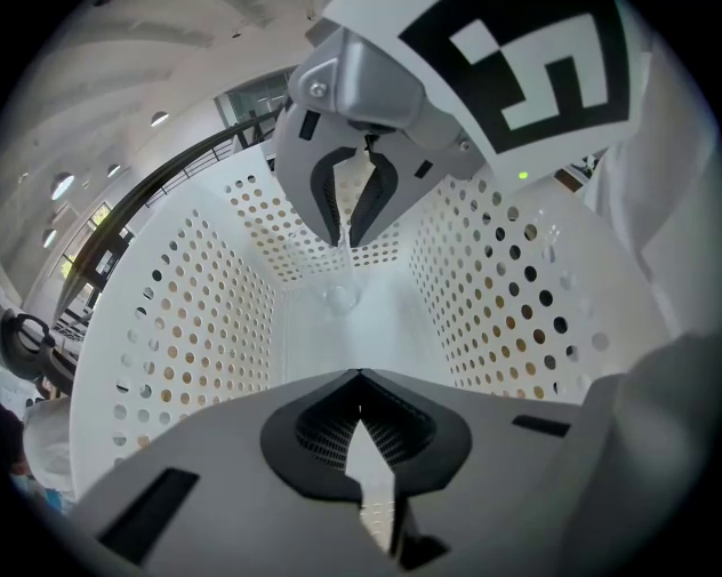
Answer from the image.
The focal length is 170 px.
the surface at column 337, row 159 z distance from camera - 7.6 centimeters.
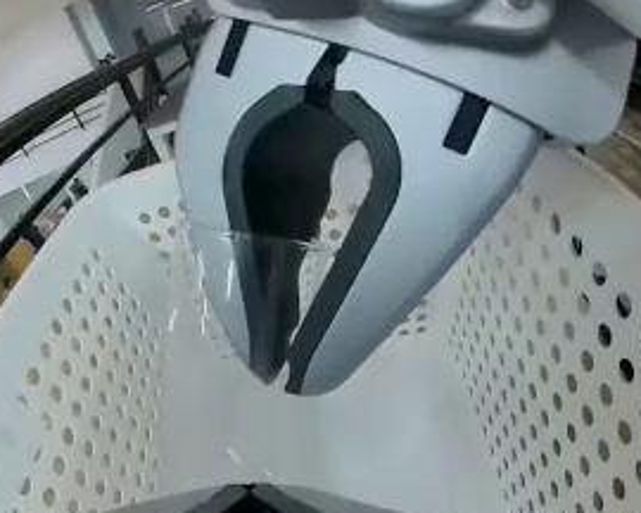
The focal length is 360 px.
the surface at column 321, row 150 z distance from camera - 14.0 centimeters.
